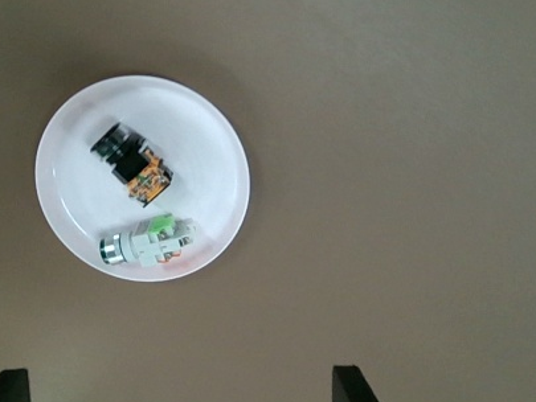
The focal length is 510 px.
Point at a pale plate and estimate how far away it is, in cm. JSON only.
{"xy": [86, 206], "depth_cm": 45.6}
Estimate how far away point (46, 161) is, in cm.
43.3
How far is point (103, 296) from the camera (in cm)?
49.2
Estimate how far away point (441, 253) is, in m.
0.460
